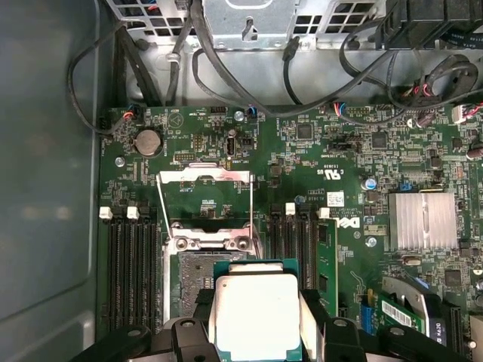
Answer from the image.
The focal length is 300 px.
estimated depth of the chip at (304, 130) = 23.5 cm
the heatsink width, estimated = 4.6 cm
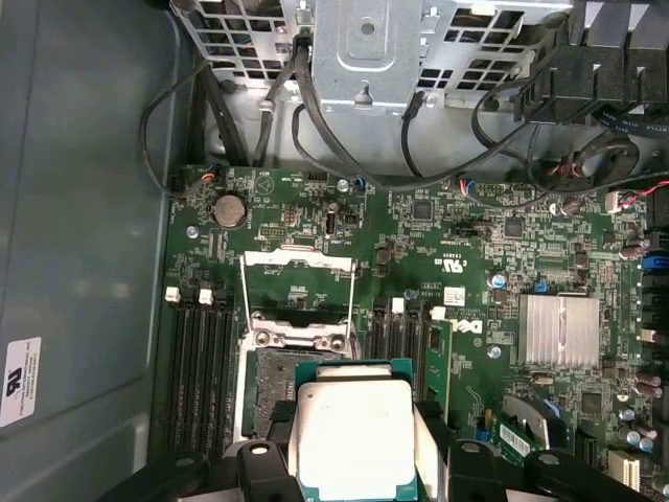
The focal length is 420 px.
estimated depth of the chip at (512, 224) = 26.2 cm
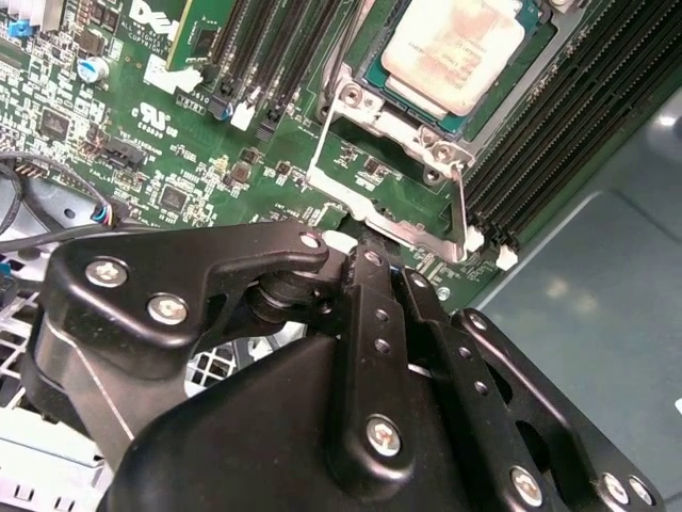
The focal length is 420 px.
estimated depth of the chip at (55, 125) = 18.6 cm
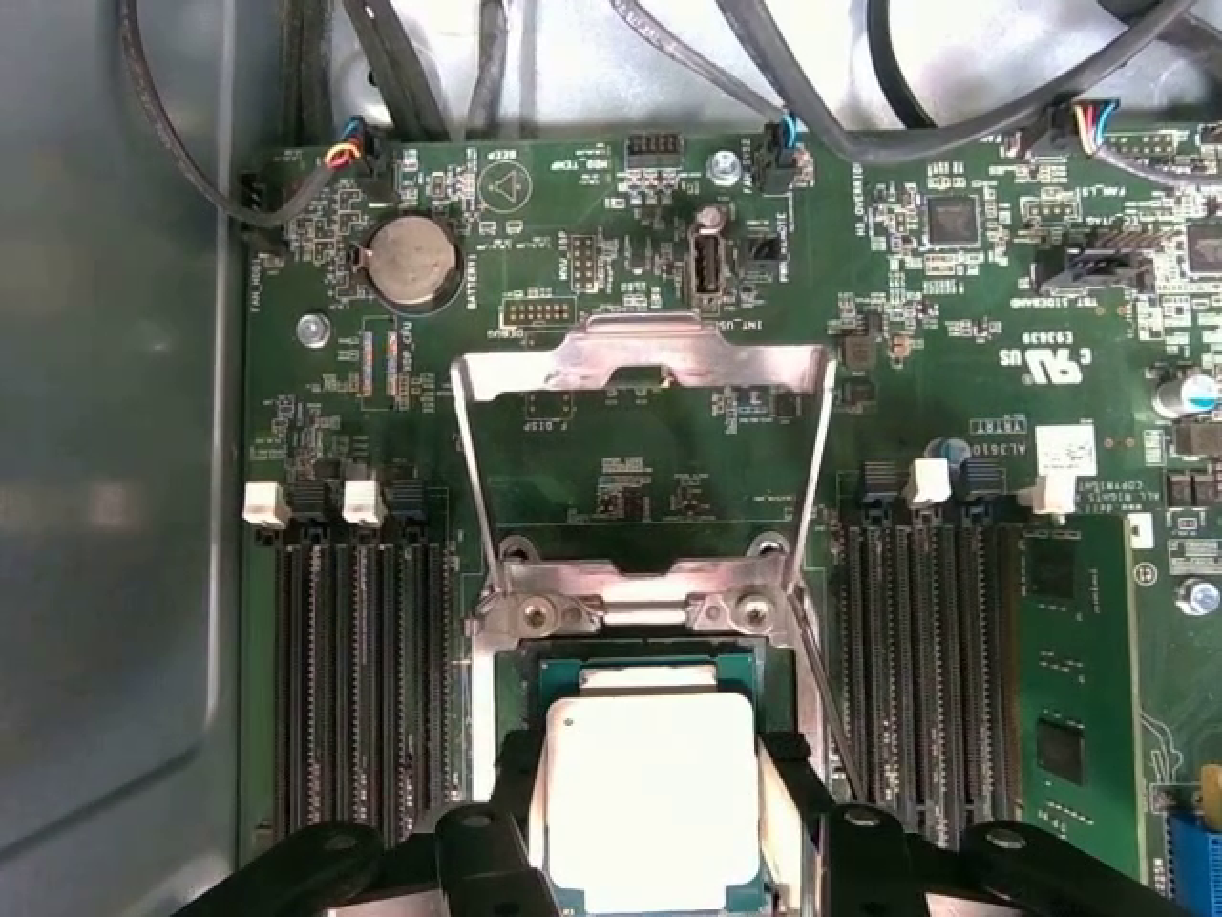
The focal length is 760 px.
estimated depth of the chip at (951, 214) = 17.1 cm
